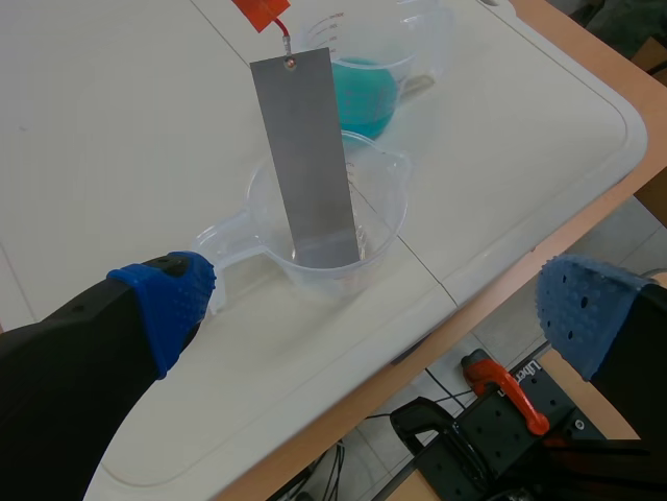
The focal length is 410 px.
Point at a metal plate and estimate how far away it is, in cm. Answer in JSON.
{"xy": [297, 96], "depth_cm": 22.9}
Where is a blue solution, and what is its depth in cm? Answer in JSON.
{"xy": [367, 93], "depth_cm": 31.8}
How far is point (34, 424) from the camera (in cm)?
6.2
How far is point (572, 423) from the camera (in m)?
0.454
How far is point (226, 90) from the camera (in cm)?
37.8
